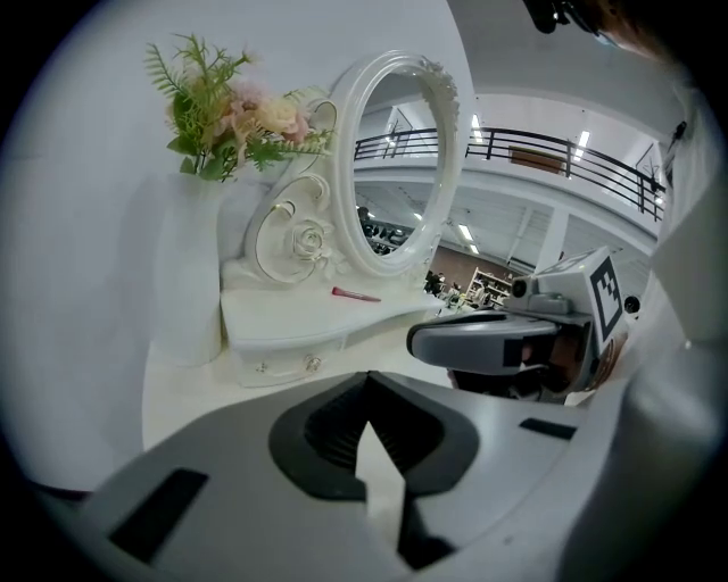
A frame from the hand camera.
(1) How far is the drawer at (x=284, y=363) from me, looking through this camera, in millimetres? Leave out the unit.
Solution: 196
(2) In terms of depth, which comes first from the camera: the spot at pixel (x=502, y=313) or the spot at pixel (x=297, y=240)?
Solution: spot at pixel (x=502, y=313)
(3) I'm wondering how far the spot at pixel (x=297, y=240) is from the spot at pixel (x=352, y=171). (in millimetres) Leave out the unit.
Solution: 157
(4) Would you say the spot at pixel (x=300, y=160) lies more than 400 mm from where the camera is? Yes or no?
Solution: No
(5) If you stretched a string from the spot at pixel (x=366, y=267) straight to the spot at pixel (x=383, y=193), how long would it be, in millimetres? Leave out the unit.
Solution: 4003
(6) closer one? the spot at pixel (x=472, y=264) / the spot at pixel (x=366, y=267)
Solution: spot at pixel (x=366, y=267)
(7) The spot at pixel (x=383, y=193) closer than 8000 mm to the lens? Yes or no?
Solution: Yes
